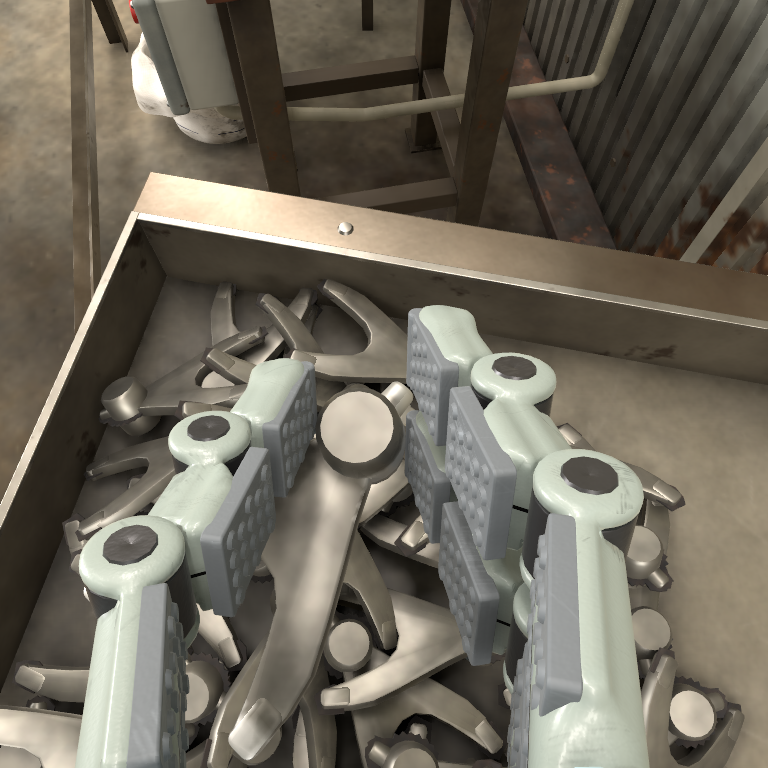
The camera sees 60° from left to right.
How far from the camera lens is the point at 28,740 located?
23.5 cm

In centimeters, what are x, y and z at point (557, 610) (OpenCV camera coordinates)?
(1.9, 2.5, 7.3)

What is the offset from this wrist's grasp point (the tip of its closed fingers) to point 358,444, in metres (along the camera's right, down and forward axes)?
(-0.001, 0.007, 0.001)

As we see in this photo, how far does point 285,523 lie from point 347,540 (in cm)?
1.5

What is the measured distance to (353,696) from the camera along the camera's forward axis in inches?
10.26

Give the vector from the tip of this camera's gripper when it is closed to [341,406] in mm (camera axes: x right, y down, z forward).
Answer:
(-5, -1, 4)

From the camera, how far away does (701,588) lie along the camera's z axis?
303mm

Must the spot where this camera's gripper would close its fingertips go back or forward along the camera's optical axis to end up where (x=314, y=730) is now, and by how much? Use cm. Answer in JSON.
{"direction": "forward", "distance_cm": 11.5}

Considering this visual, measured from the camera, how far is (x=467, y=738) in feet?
0.910

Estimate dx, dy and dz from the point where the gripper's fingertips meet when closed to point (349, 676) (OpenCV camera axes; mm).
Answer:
(-9, 113, 126)

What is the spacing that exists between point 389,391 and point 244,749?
0.083 m

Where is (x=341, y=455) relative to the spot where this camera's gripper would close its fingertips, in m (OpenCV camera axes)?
(-0.004, 0.009, 0.000)

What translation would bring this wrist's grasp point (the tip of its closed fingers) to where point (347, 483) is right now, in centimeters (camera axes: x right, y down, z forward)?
(-0.3, 1.6, 0.8)

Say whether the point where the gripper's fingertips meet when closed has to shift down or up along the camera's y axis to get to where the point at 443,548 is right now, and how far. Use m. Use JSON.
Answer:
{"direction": "down", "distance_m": 0.025}

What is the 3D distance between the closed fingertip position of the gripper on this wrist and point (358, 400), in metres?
0.005

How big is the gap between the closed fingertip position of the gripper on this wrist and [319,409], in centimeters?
16.9

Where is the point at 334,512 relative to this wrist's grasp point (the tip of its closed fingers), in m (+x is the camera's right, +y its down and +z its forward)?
(-0.006, 0.023, 0.006)

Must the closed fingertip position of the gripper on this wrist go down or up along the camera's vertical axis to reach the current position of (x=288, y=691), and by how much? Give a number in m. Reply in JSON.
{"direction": "down", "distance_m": 0.059}

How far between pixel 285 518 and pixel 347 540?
1.5cm

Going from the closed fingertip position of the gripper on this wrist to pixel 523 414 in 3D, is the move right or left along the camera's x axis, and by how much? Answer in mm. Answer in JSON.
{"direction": "right", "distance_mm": 28}
